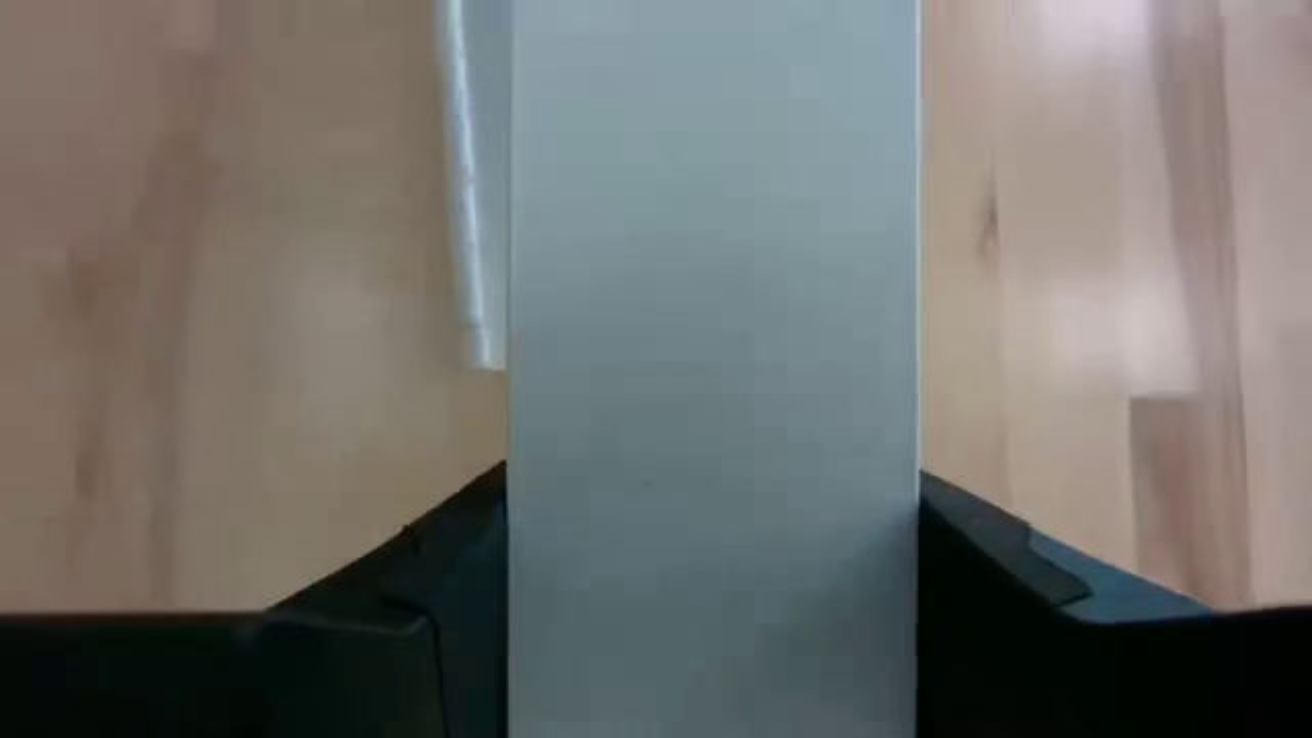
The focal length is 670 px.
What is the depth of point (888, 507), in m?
0.08
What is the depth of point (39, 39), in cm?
15.3
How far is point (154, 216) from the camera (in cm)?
15.4
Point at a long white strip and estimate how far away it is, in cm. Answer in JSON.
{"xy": [712, 132], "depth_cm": 7.6}
